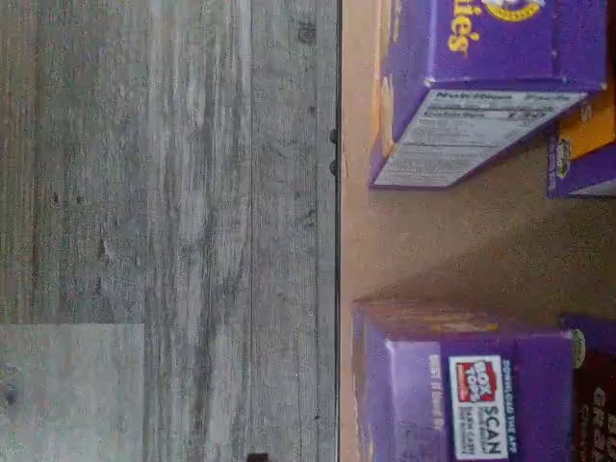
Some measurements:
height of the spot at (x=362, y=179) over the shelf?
0 mm.
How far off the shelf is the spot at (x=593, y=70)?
202 mm.
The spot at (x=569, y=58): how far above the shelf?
202 mm.
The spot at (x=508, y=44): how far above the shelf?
202 mm.
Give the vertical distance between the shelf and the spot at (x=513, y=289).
0 mm.
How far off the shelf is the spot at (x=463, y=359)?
204 mm.
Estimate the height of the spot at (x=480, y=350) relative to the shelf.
204 mm.
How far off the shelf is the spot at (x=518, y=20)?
202 mm.
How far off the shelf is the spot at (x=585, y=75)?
202 mm.
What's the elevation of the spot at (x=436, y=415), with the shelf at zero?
204 mm.
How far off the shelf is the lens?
350 mm.
